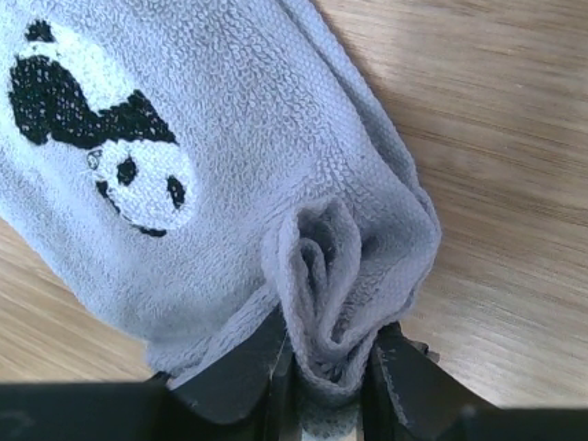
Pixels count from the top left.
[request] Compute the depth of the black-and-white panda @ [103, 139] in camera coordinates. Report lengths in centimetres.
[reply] Roughly 15.9 centimetres from the viewpoint.
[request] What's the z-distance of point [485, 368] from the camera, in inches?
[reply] Somewhere near 5.8 inches.
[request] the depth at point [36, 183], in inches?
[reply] Estimated at 7.2 inches.
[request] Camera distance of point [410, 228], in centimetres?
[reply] Approximately 12.6 centimetres.
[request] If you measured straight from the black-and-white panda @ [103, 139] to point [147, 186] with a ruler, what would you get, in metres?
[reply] My estimate is 0.018 metres.
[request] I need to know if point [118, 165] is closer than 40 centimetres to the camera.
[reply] yes
